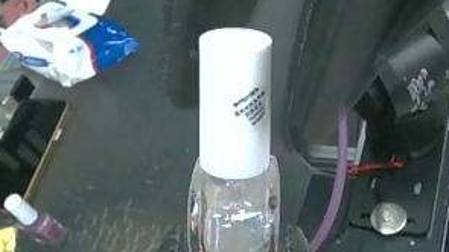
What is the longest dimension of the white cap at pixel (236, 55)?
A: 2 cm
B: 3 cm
B
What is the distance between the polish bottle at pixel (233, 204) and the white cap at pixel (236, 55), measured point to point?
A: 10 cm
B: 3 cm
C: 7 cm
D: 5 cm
B
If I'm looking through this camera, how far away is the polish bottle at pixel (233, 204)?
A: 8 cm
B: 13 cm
B
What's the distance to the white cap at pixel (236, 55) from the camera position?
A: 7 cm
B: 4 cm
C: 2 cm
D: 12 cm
D
